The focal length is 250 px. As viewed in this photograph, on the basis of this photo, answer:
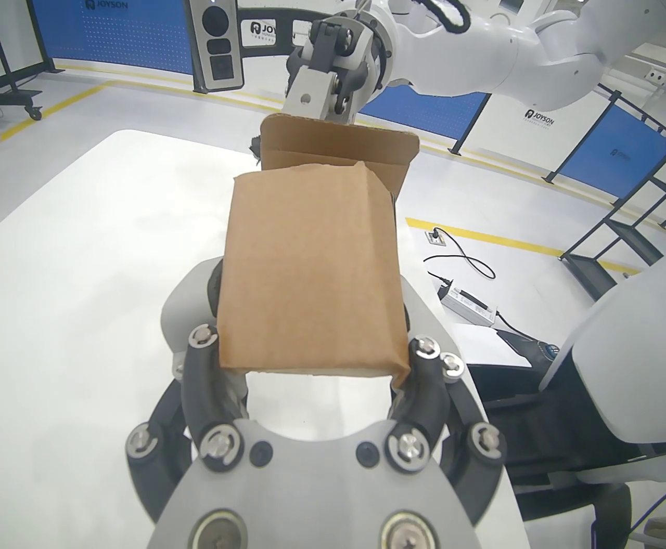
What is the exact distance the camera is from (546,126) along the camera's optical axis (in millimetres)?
2650

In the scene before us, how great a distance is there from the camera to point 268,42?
0.661ft

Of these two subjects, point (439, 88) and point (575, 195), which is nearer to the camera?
point (439, 88)

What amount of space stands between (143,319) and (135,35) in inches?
128.60

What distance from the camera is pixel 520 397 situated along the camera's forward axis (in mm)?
583

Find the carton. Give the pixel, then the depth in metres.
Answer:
(311,271), 0.092 metres

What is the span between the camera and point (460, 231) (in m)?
1.772

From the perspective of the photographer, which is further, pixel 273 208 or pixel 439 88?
pixel 439 88

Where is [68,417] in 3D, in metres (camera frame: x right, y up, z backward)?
(-0.196, -0.109, -0.179)

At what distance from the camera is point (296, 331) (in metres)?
0.083

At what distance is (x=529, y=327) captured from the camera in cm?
129.2

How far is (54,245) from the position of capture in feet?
0.891

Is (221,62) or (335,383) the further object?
(335,383)

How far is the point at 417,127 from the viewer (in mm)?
2693

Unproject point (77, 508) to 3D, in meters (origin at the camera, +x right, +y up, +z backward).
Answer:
(-0.164, -0.157, -0.145)

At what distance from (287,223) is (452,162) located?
318.7 cm

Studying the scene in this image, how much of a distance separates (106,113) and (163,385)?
8.431 ft

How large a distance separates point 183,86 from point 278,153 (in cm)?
325.8
